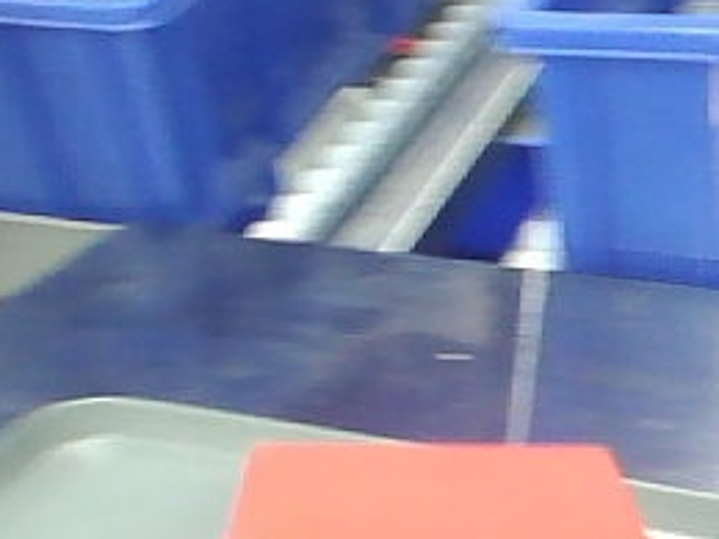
estimated depth of the point at (156, 134) ... 81.1 cm
farther target (the point at (681, 211), the point at (430, 496)) ... the point at (681, 211)
distance from the point at (164, 230) to the point at (430, 496) ... 70.0 cm
depth at the point at (51, 78) ... 80.3 cm
estimated depth of the point at (595, 380) ... 59.5 cm
deeper of the point at (164, 230) and the point at (291, 92) ... the point at (291, 92)
line length the point at (51, 78) to the point at (291, 92) ... 18.7 cm
distance between the point at (681, 211) and the point at (595, 380) ... 12.5 cm
